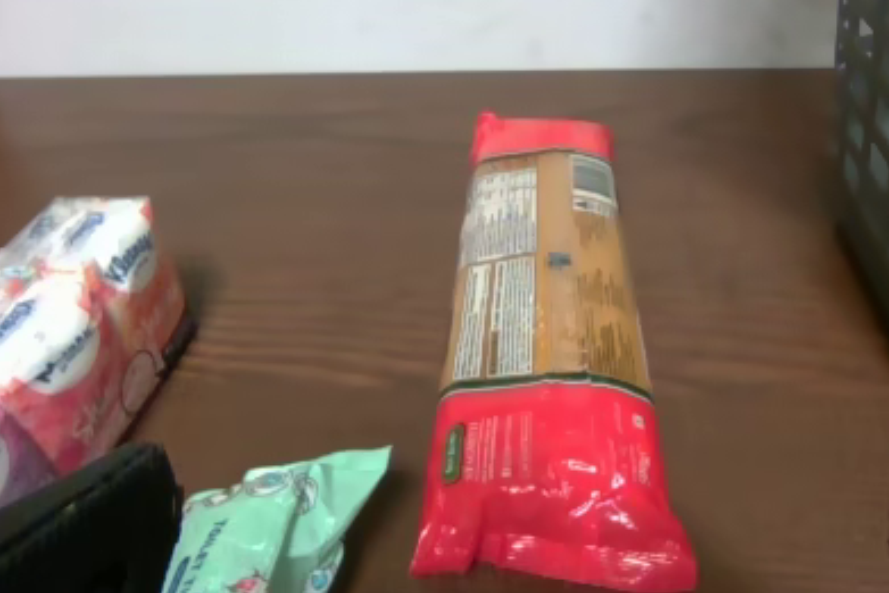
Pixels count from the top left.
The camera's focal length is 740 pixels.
**Question:** Which side of the red pasta package, left or right from the camera's view, is nearer to the mint packet located at (258, 550) for a hand to reach in?
**Answer:** Left.

**Question:** Loading items starting from the right side of the image, is the red pasta package loaded before or after the mint packet located at (258, 550)?
**Answer:** Before.

